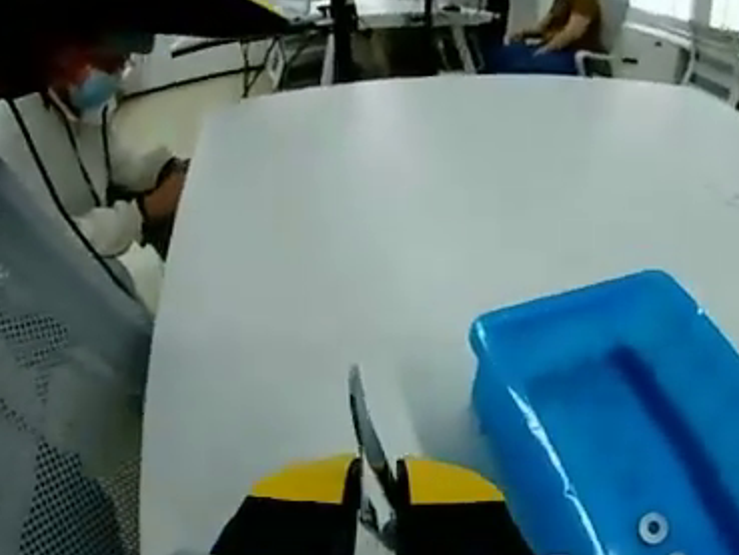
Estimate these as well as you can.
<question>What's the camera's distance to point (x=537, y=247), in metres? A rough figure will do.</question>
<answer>about 0.29 metres</answer>
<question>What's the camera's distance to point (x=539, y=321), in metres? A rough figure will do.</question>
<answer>about 0.18 metres</answer>
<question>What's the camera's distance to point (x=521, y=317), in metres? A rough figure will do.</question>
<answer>about 0.17 metres</answer>
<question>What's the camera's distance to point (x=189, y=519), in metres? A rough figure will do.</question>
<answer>about 0.15 metres</answer>
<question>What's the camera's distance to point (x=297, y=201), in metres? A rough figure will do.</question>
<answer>about 0.35 metres</answer>
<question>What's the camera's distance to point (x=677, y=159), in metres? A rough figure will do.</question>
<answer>about 0.42 metres</answer>
